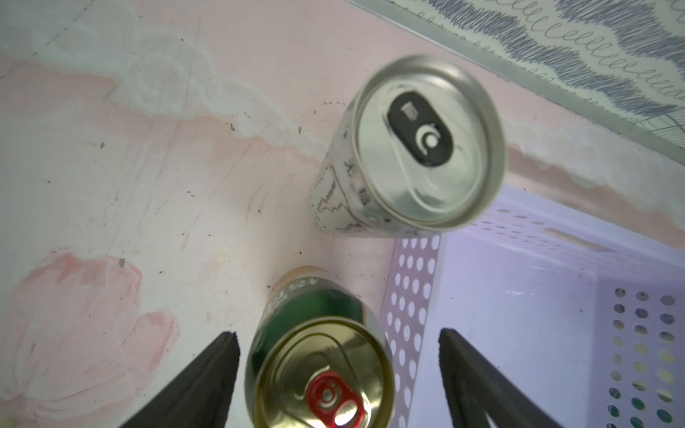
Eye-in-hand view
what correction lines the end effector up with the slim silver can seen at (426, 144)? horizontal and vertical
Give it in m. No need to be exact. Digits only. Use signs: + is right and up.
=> (0.03, 0.07)
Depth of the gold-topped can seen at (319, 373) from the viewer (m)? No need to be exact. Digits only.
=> 0.09
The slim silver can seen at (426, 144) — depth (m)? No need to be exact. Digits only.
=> 0.08
